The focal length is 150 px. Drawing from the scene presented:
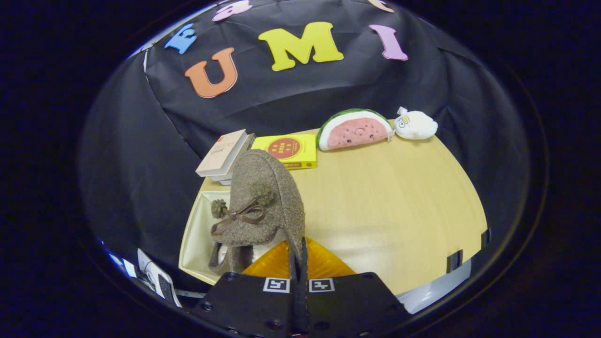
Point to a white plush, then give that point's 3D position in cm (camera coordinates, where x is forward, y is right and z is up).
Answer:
(415, 124), at (45.5, 44.2, 21.5)

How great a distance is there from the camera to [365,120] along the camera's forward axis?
495 millimetres

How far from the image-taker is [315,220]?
39.0cm

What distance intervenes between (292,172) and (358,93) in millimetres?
604

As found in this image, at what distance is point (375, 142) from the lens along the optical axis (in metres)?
0.577

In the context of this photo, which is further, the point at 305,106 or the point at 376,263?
the point at 305,106

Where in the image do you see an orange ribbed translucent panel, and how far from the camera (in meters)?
[324,265], 0.087 meters

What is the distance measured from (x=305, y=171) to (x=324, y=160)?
0.087 m

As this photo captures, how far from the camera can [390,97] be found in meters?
0.663

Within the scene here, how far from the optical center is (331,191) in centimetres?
45.4

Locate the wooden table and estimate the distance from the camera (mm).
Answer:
(399, 211), 343 mm

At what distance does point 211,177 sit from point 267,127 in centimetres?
46.8

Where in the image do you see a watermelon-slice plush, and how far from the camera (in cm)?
(354,129), 51.0 cm

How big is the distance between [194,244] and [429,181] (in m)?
0.738

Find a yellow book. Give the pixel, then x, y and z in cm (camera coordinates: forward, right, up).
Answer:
[291,150], at (56.2, -5.1, 9.1)

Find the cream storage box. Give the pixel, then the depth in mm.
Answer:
[195,239], 275 mm

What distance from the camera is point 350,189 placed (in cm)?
44.3

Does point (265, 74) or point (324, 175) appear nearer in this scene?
point (324, 175)

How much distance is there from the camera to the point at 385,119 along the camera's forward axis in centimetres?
50.5

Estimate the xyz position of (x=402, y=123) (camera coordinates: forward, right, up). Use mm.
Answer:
(495, 400, 227)

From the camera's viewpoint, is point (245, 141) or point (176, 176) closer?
point (245, 141)

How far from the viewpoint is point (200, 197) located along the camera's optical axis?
1.092 ft

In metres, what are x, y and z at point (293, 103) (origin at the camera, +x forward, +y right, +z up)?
(0.728, -0.063, 0.414)
